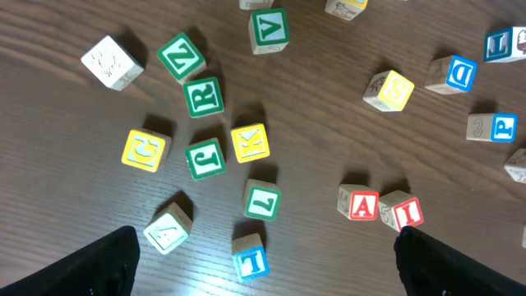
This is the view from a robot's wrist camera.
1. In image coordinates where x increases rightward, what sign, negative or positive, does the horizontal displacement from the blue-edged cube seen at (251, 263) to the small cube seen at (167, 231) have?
negative
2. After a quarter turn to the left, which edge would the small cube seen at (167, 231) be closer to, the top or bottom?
bottom
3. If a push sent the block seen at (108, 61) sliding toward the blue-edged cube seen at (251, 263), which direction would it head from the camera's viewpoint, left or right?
right
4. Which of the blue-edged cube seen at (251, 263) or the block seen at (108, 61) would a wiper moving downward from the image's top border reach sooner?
the block
